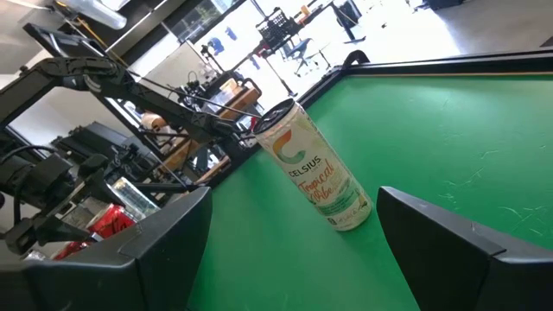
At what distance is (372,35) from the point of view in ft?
12.151

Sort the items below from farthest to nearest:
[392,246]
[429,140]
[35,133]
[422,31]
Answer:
[422,31], [35,133], [429,140], [392,246]

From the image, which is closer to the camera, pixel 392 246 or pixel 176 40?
pixel 392 246

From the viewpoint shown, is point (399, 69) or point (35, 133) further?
point (35, 133)

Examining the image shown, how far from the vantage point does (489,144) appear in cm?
29.5

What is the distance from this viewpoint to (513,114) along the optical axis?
0.996ft

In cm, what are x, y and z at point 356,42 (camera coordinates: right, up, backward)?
(108.7, 154.7, -379.5)

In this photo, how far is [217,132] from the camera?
723mm

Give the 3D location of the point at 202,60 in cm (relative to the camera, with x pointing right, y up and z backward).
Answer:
(-91.5, 119.8, -347.2)

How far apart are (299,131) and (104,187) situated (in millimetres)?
393

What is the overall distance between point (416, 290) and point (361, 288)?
0.676 ft

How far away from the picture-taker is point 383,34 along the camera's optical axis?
11.514 ft

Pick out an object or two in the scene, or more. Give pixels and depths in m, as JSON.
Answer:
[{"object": "green mat", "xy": [415, 147], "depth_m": 0.370}]

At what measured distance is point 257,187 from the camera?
59.3cm

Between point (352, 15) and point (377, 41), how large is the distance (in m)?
0.565

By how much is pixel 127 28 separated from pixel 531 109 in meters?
4.327

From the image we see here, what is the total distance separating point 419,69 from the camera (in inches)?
19.95

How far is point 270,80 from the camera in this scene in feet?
12.108
